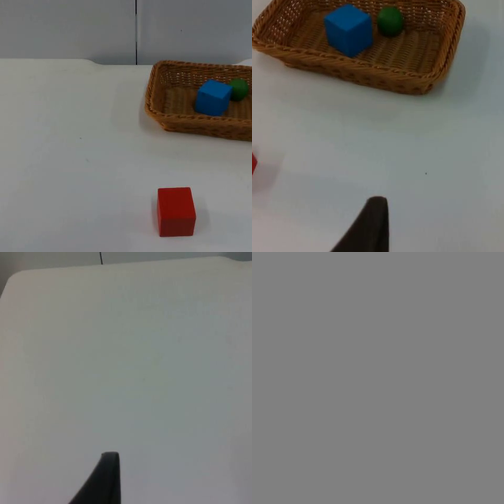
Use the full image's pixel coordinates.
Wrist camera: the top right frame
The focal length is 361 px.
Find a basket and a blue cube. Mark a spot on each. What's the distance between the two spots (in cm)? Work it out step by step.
Basket: at (411, 81), depth ~ 47.1 cm
Blue cube: at (348, 29), depth ~ 52.3 cm
Difference in the image plane ~ 12.1 cm
Depth difference = 52.3 - 47.1 = 5.2 cm
Straight-line distance = sqrt(difference in the image plane**2 + depth difference**2) = sqrt(12.1**2 + 5.2**2) = 13.2 cm
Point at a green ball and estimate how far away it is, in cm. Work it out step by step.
Position in the image: (390, 21)
Edges: (390, 6), (390, 37)
Apparent size = 37 - 6 = 31 px
Real size ~ 4.8 cm
Depth = focal length * real size / apparent size = 361 * 4.8 / 31 = 55.9 cm
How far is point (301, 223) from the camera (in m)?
0.402
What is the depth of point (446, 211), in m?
0.411
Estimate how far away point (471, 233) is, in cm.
39.5
